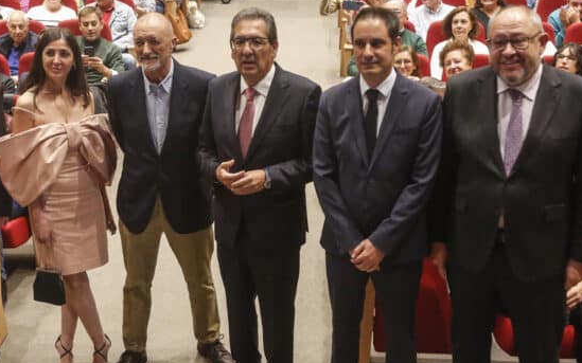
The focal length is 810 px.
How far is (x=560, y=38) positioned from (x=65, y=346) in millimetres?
4042

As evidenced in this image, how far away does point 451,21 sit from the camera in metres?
4.63

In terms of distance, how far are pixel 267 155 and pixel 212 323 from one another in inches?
33.5

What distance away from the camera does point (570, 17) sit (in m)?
5.61

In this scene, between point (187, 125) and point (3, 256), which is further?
point (3, 256)

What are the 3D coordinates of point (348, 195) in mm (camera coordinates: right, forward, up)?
(168, 2435, -41)

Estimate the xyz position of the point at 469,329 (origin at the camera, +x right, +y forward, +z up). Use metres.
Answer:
(0.54, 2.53, -0.45)

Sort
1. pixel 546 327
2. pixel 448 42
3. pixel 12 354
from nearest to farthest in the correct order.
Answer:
pixel 546 327, pixel 12 354, pixel 448 42

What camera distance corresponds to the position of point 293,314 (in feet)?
8.83

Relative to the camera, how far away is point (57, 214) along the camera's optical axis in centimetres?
276

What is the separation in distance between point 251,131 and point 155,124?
37 cm

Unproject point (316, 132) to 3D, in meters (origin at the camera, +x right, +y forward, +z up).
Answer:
(0.07, 2.46, 0.15)

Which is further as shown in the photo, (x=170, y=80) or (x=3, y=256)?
(x=3, y=256)

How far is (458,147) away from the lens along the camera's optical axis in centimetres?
235

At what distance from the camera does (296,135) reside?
99.8 inches

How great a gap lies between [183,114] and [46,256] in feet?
2.31

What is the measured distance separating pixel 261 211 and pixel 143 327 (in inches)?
30.3

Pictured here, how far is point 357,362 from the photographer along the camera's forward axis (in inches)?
109

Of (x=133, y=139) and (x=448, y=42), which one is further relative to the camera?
(x=448, y=42)

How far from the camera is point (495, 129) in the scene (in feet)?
7.56

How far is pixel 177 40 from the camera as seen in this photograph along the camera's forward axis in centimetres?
714

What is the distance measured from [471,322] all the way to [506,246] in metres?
0.31

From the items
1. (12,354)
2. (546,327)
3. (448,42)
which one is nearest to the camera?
(546,327)
